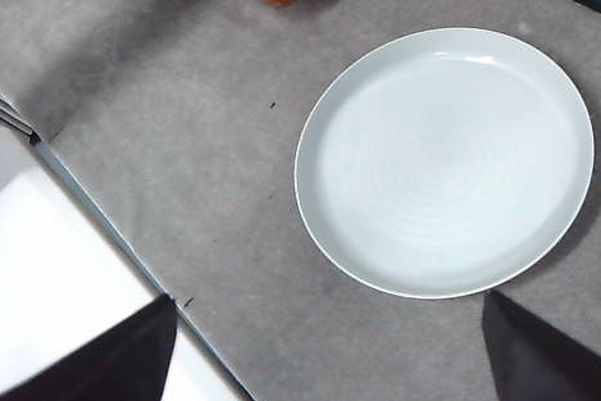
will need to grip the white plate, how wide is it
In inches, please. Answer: 7.3 inches
